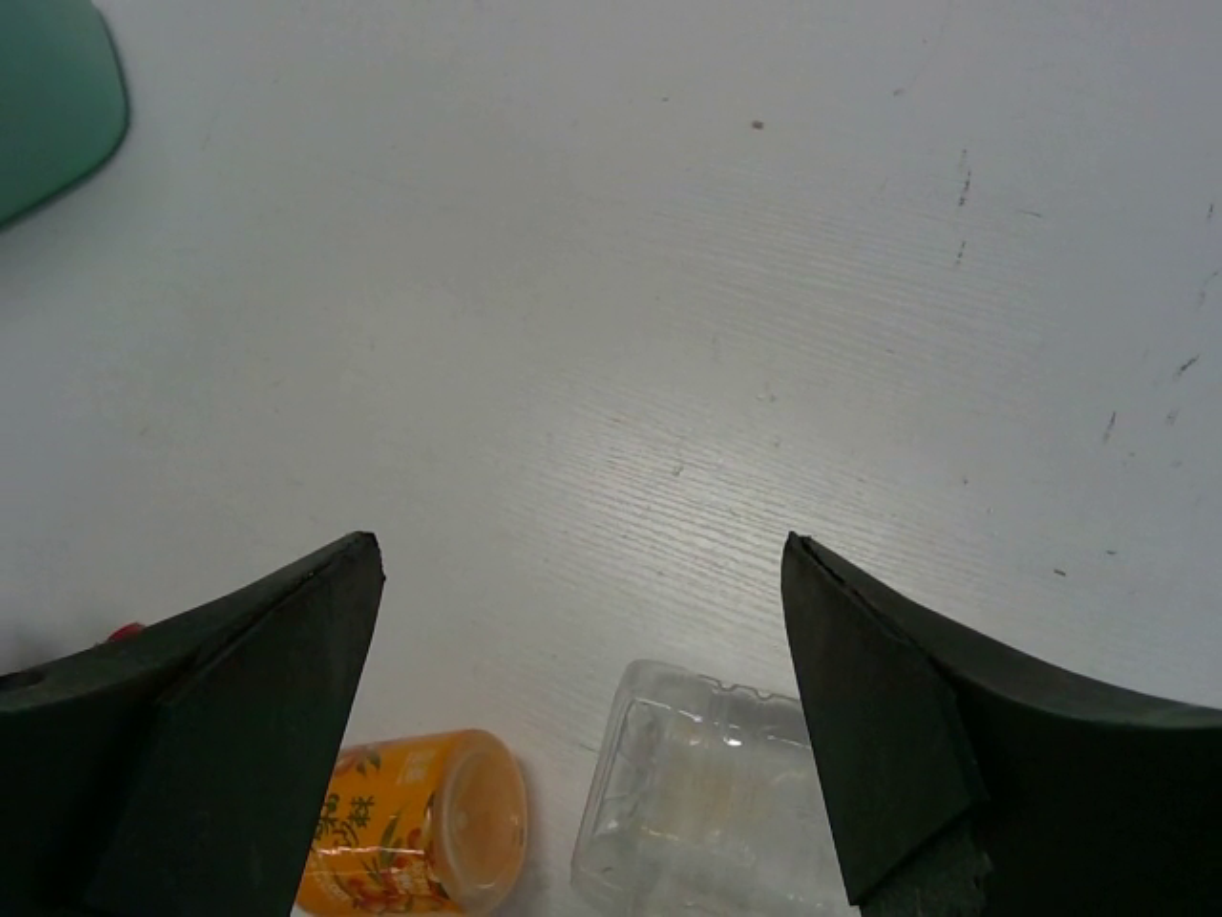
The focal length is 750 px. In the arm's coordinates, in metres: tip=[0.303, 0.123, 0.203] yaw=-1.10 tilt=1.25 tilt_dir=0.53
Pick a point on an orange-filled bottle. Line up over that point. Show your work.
Orange-filled bottle: pixel (411, 828)
Spot straight below the gripper: (678, 658)
Gap right in the picture ≈ -0.084 m
Gap up in the picture ≈ -0.063 m
Picture right, in the arm's axes = (cos(yaw), sin(yaw)) = (cos(-1.10), sin(-1.10)) = (0.454, -0.891)
Picture up, in the arm's axes = (-sin(yaw), cos(yaw)) = (0.891, 0.454)
Move = gap right × picture right + gap up × picture up = -0.084 × (0.454, -0.891) + (-0.063) × (0.891, 0.454) = (-0.094, 0.046) m
New position = tip + move = (0.303, 0.123) + (-0.094, 0.046) = (0.209, 0.169) m
Length of the move = √((-0.094)² + 0.046²) = 0.105 m
Already lined up (within 0.02 m)? 0.105 ≥ 0.02, so no
